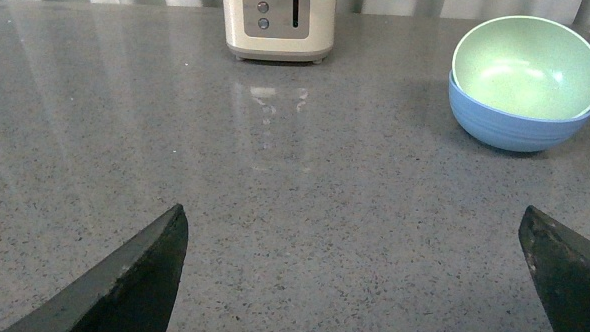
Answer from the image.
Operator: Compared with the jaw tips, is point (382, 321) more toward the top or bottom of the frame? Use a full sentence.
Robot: Point (382, 321) is nearer the bottom of the frame than the jaw tips.
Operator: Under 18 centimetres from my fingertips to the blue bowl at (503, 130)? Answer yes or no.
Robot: no
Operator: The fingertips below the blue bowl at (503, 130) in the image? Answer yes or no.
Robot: Yes.
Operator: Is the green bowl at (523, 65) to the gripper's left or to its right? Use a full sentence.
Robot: Relative to the gripper, the green bowl at (523, 65) is on the right.
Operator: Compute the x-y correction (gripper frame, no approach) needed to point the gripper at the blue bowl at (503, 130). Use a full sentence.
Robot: The alignment correction needed for the blue bowl at (503, 130) in the end effector's frame is 16.0 centimetres right and 10.2 centimetres down.
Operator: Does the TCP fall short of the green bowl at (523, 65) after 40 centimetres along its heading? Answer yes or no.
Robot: no
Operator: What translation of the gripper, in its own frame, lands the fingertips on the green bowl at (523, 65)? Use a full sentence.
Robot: The hand-frame displacement from the fingertips to the green bowl at (523, 65) is 21.8 centimetres right, 7.8 centimetres down and 32.8 centimetres forward.
